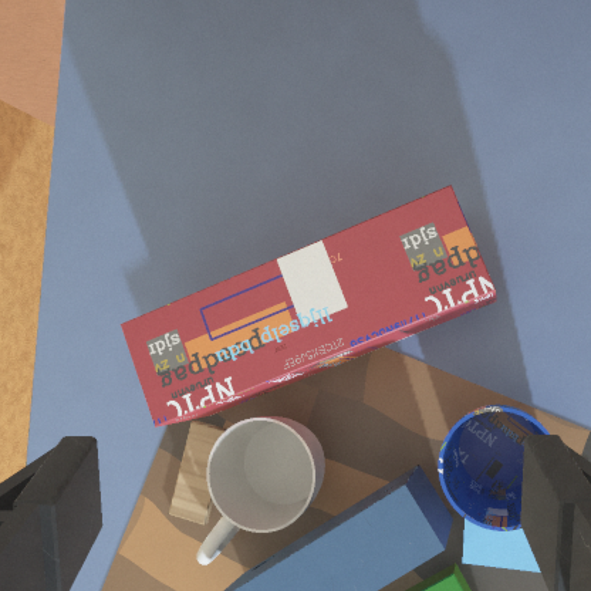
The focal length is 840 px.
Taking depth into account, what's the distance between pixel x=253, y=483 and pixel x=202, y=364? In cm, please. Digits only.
13.1
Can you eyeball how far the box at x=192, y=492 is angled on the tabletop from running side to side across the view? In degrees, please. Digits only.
76
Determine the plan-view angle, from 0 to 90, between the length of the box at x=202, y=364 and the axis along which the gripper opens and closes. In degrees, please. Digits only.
21
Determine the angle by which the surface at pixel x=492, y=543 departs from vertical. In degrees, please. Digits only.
90
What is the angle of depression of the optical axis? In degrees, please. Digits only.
76
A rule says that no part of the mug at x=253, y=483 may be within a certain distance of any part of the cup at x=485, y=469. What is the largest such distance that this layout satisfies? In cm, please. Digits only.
8.0
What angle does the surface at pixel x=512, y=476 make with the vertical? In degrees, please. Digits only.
90
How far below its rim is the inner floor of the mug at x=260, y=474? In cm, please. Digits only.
5.8
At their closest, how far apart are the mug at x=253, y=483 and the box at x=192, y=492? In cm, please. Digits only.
1.2
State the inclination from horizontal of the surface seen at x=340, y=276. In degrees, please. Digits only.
0
